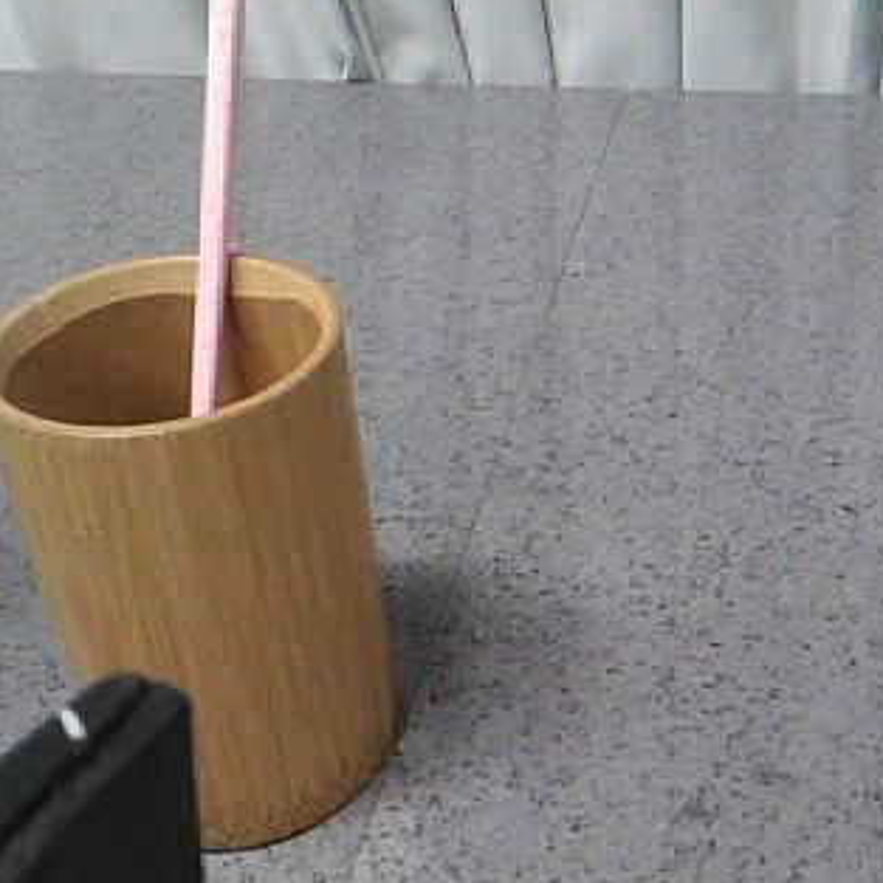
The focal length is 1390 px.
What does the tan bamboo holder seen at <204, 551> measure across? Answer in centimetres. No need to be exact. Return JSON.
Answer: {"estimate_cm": 8}
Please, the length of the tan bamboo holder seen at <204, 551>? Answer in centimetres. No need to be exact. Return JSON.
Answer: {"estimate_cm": 15}
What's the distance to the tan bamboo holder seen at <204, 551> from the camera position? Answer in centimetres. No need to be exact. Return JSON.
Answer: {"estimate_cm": 31}
